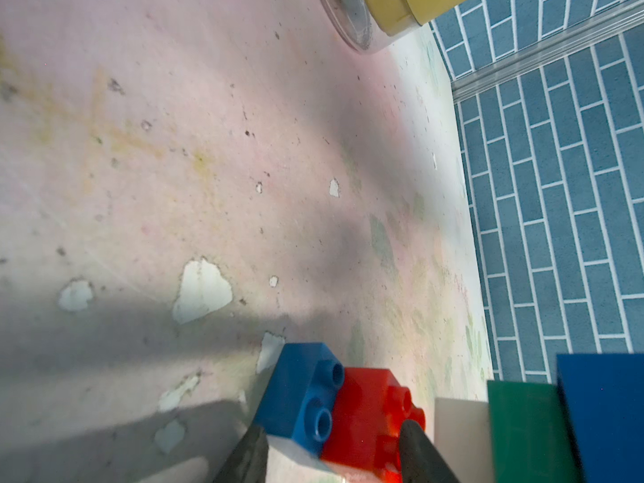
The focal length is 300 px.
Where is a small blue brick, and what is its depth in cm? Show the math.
Location: (295, 408)
Edges: (270, 380), (333, 406)
Size in pixels = √((333 − 270)² + (406 − 380)²) = 68 px
Physical size ≈ 2.3 cm
Depth = focal length × physical size / size in pixels = 300 × 2.3 / 68 = 10.1 cm
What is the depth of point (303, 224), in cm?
13.6
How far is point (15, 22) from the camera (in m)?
0.064
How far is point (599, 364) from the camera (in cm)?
7.8
